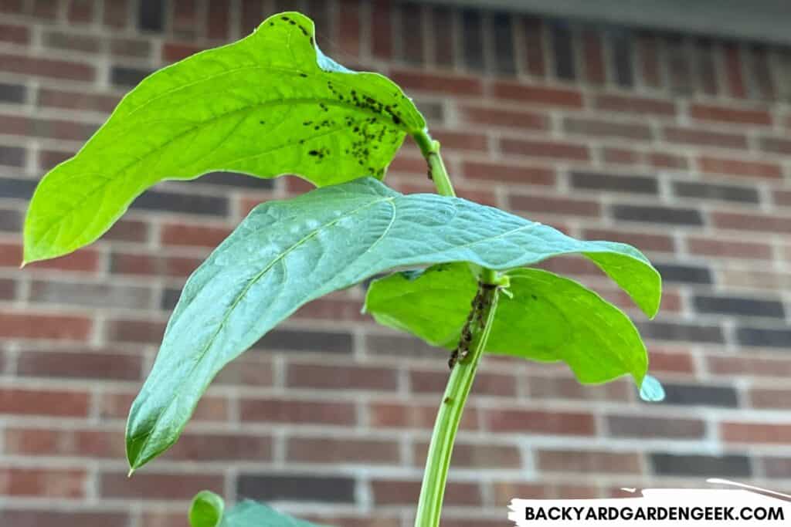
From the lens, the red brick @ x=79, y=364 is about 2.05 m away.
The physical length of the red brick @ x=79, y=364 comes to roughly 0.20 m.
